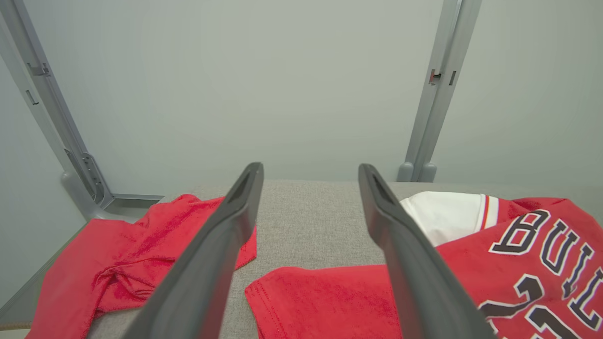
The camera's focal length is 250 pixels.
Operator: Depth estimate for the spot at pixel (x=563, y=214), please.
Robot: Approx. 231 millimeters
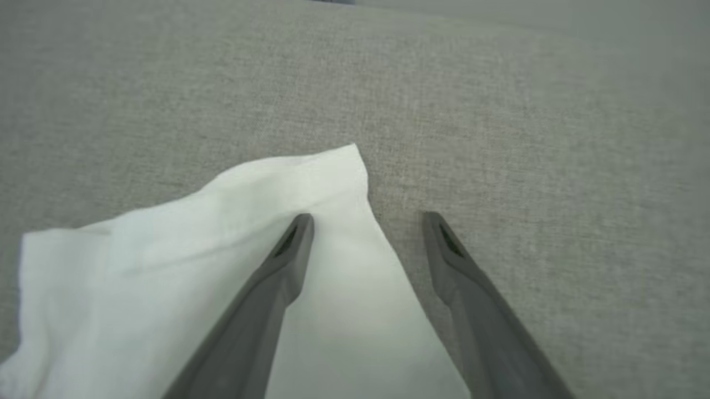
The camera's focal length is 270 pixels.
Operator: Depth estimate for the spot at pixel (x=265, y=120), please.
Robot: Approx. 128 millimeters
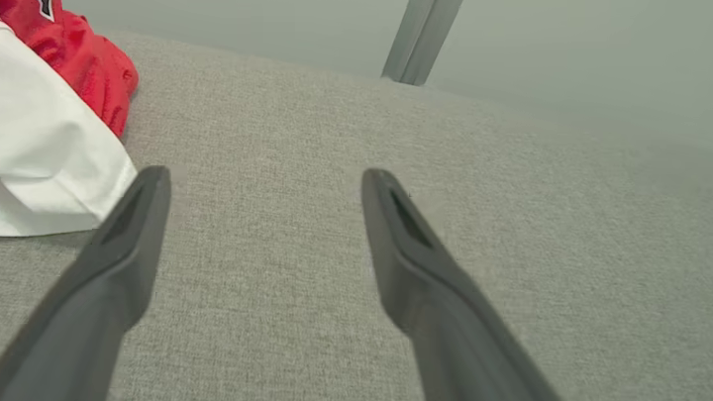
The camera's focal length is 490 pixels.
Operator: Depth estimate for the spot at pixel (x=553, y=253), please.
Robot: Approx. 325 millimeters
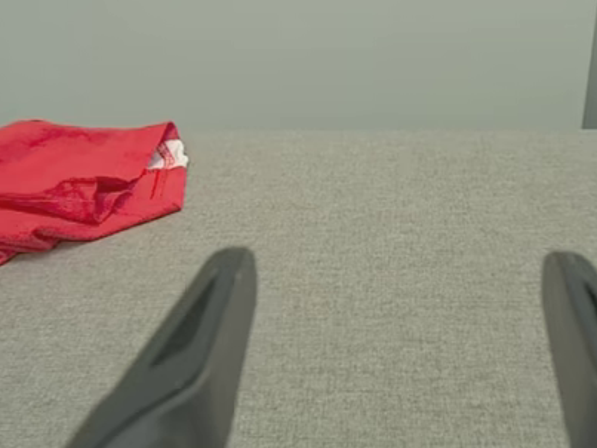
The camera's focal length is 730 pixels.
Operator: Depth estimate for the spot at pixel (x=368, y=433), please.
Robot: Approx. 263 millimeters
